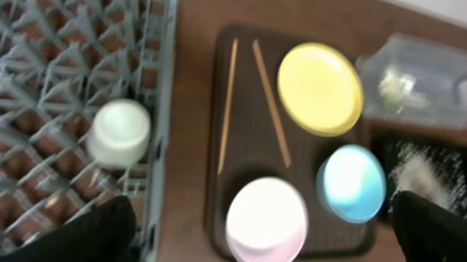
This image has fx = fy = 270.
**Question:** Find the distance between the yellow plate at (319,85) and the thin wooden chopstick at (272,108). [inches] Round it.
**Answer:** 5 in.

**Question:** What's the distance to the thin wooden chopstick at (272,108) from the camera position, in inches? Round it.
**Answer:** 19 in.

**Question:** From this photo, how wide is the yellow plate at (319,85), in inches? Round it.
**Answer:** 7 in.

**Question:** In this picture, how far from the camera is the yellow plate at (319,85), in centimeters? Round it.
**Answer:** 54 cm.

